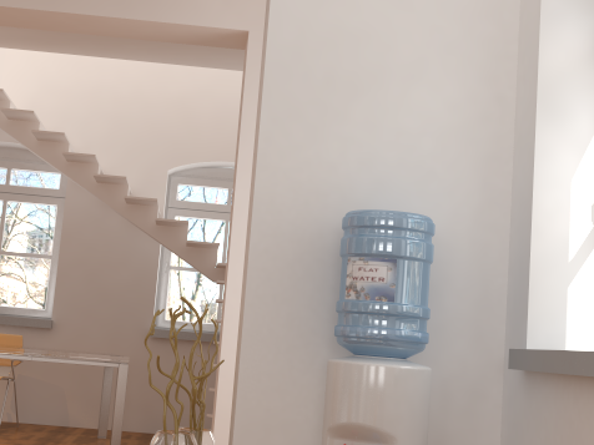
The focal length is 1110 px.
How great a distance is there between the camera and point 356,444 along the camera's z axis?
430 centimetres

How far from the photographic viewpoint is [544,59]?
4618 mm

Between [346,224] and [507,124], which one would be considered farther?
[507,124]

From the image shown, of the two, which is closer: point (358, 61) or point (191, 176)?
point (358, 61)

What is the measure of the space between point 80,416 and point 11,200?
7.61 ft

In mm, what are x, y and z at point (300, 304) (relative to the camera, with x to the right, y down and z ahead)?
(12, 346, 4714)

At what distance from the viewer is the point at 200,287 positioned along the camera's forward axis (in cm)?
1315

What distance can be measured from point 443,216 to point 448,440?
3.10ft

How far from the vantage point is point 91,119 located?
1112 centimetres

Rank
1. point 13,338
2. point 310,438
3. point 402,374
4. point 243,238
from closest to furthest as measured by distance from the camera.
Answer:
point 402,374, point 310,438, point 243,238, point 13,338

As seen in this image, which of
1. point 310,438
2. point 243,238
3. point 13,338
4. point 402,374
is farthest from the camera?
point 13,338

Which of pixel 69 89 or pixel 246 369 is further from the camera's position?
pixel 69 89

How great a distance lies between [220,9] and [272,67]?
2655 millimetres

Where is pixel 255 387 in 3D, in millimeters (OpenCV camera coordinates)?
(-176, 684, 4662)

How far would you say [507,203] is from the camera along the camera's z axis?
4.85m

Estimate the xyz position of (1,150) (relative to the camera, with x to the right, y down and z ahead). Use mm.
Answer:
(-3056, -749, 11337)

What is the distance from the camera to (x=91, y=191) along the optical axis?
10372 millimetres

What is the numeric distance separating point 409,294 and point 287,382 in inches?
27.5

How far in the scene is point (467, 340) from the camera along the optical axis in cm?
477

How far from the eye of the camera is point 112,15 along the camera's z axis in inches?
285

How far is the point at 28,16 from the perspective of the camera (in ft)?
24.2

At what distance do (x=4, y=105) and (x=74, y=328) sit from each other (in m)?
2.29

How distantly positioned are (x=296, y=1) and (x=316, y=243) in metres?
1.07
